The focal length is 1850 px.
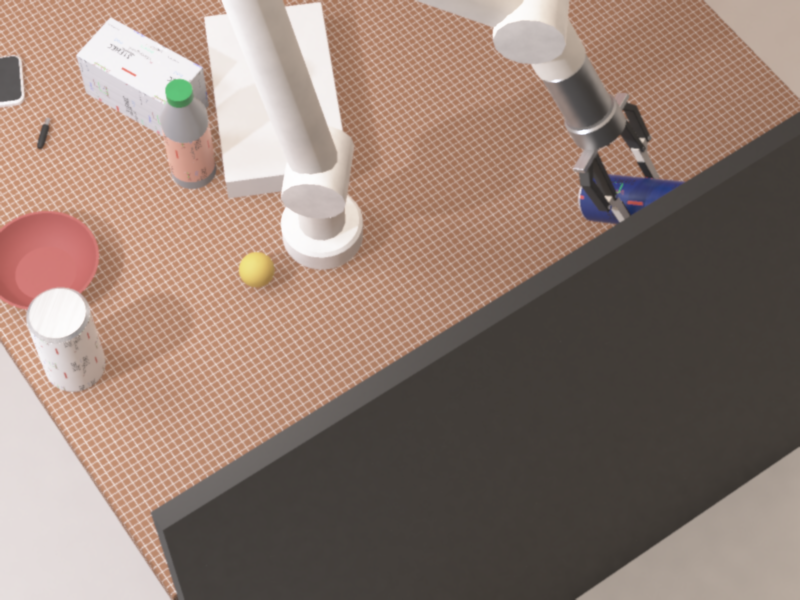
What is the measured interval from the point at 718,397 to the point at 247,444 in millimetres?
613

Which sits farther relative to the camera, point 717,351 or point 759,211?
point 717,351

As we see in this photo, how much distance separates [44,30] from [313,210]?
48.9 cm

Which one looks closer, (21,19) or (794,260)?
(794,260)

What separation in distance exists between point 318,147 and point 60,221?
1.160 ft

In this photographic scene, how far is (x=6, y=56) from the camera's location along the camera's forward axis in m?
2.226

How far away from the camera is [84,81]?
2.185 metres

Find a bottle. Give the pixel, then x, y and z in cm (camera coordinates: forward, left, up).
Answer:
(187, 136), at (204.8, 23.5, 18.1)

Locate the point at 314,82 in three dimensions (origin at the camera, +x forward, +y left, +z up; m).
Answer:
(2.170, 0.100, 0.255)

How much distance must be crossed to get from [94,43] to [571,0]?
1.911 ft

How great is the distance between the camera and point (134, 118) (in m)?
2.184

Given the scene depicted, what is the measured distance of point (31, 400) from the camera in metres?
2.739

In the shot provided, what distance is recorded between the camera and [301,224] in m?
2.058

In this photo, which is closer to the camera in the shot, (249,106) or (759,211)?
(759,211)

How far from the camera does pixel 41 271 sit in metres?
2.085

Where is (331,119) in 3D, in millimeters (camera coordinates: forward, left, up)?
(2145, 79, 209)

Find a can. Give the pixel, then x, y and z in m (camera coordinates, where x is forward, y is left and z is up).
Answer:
(66, 339), at (1.912, 0.345, -0.041)

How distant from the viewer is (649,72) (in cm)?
221.8

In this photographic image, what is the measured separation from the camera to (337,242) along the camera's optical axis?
81.30 inches
